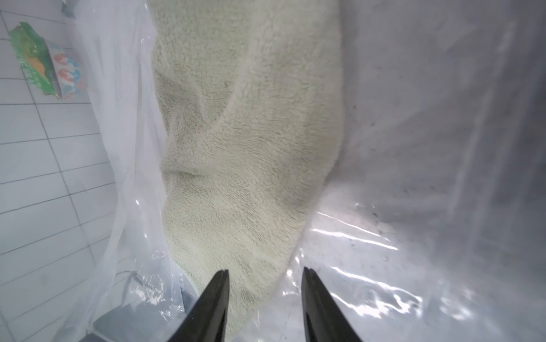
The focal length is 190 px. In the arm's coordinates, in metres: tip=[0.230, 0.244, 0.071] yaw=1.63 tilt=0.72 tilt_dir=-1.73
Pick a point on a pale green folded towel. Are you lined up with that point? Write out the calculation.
Pale green folded towel: pixel (251, 133)
Spot straight below the gripper: (320, 228)
Gap right in the picture: about -0.041 m
Gap up in the picture: about 0.062 m
Picture right, in the arm's axes = (cos(yaw), sin(yaw)) = (cos(1.63), sin(1.63)) = (-0.059, 0.998)
Picture up, in the arm's axes = (-sin(yaw), cos(yaw)) = (-0.998, -0.059)
Move = gap right * picture right + gap up * picture up = -0.041 * (-0.059, 0.998) + 0.062 * (-0.998, -0.059) = (-0.059, -0.045) m
Target = tip + move = (0.230, 0.244) + (-0.059, -0.045) = (0.171, 0.199) m
Length of the move = sqrt((-0.059)^2 + (-0.045)^2) = 0.074 m
Lined up (within 0.02 m)? 0.074 >= 0.02, so no
